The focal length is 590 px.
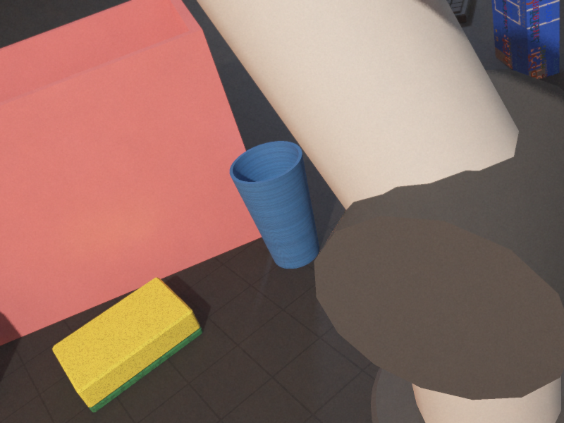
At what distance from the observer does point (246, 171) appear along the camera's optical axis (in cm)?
54.2

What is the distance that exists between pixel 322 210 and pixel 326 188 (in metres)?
0.039

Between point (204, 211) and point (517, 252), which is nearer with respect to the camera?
point (517, 252)

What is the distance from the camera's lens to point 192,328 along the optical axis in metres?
0.512

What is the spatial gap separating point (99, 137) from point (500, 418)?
0.380 meters

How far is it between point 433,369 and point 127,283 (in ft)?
1.290

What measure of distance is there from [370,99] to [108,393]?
0.370 meters

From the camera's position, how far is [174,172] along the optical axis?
546 mm

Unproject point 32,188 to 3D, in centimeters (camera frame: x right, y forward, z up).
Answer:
(-21.9, 51.5, 2.0)

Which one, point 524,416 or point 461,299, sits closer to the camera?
point 461,299

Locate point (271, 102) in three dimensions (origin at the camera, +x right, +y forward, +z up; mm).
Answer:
(-4, 252, 47)

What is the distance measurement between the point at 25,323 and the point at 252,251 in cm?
23.5

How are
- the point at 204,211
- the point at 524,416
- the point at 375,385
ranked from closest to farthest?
the point at 524,416 < the point at 375,385 < the point at 204,211

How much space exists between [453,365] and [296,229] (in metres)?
0.279

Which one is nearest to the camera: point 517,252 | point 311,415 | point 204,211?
point 517,252

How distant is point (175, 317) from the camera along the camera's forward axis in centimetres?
50.4

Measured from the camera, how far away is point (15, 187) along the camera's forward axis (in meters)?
0.510

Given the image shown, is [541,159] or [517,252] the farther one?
[541,159]

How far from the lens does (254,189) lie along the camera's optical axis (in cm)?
49.6

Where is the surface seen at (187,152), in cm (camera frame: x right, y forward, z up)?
(-8.6, 54.0, 5.4)

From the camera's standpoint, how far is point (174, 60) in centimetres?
49.5

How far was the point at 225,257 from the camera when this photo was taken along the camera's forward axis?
23.63 inches

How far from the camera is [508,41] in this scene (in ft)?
2.404
